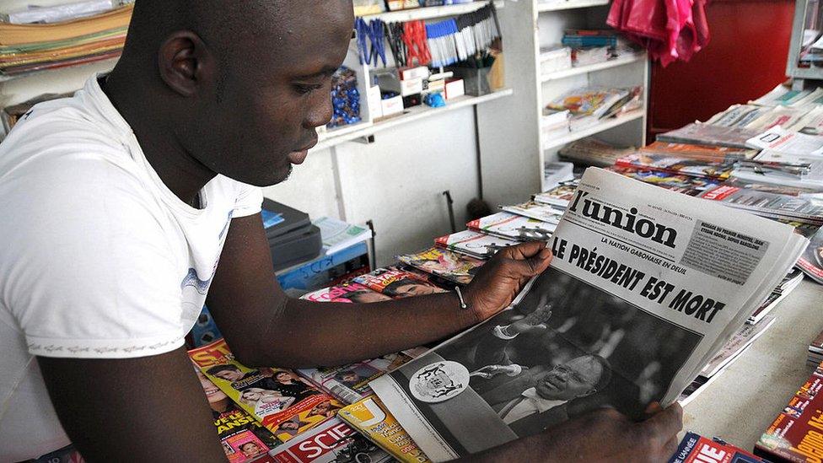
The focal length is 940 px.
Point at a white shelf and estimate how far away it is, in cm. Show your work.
Pixel: (403, 119)
Edge pixels: (314, 148), (513, 90)
Size in the image = √((513 − 314)² + (148 − 90)²) = 207 px
True size ≈ 69.0 cm
Distance = focal length × true size / size in the image = 940 × 69.0 / 207 = 313.3 cm
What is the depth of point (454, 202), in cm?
398.6
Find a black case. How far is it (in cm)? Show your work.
Pixel: (292, 236)
Edge pixels: (277, 201), (303, 261)
Size in the image = √((303 − 277)² + (261 − 201)²) = 65 px
True size ≈ 17.4 cm
Distance = focal length × true size / size in the image = 940 × 17.4 / 65 = 251.6 cm
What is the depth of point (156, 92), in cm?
129.0
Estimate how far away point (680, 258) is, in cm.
147.5
